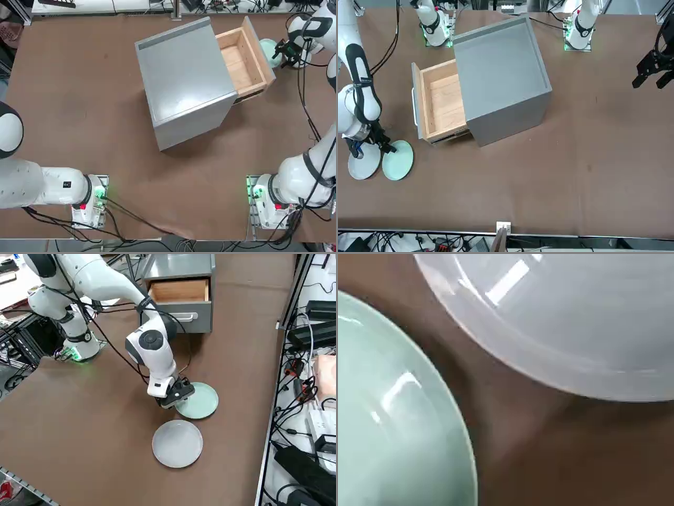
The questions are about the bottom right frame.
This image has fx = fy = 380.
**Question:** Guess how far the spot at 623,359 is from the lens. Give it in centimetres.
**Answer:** 16.3 centimetres

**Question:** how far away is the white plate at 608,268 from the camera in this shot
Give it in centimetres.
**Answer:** 16.3 centimetres

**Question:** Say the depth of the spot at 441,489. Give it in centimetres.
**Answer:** 17.5 centimetres

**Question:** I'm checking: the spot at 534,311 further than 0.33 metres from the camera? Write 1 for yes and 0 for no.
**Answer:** 0

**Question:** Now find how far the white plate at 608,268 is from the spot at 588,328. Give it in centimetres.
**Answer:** 2.5 centimetres

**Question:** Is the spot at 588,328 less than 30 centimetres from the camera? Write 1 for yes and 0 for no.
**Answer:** 1

